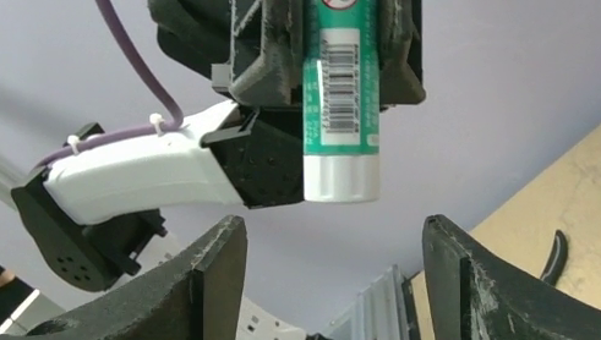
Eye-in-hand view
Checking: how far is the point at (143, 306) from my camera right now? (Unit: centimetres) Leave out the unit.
8.6
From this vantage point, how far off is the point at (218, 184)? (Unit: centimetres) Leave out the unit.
35.6
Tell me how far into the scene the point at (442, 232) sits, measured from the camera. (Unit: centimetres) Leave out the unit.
12.6
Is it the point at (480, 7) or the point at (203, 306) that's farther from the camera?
point at (480, 7)
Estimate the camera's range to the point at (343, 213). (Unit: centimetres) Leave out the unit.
81.1
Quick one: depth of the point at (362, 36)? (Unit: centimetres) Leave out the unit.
12.6
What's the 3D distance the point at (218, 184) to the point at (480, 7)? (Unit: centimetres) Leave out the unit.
47.9
